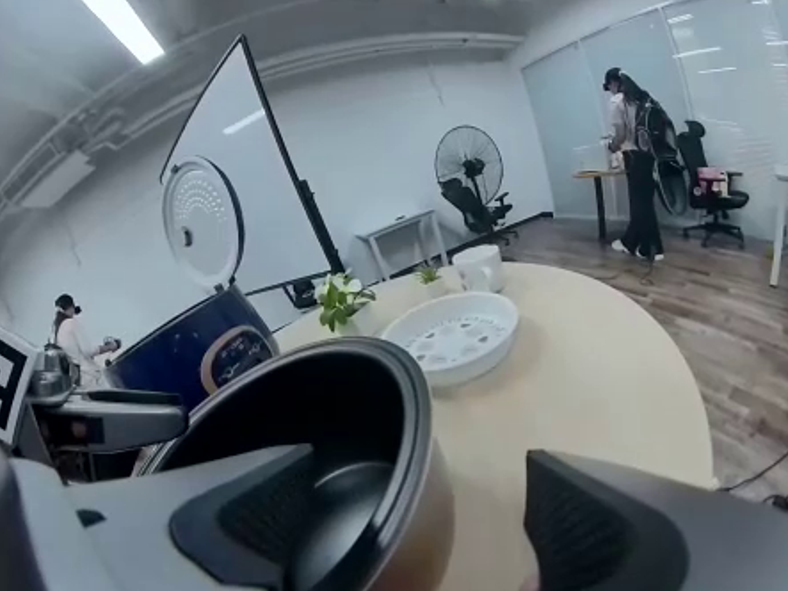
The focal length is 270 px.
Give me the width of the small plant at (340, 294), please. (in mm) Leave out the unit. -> 95
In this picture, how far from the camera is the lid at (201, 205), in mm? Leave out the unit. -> 404
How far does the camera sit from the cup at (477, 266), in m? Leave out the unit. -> 0.504
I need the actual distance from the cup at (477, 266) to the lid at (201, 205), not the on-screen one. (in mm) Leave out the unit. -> 548
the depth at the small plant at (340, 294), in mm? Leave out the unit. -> 480
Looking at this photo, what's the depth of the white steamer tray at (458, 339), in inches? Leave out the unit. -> 16.9
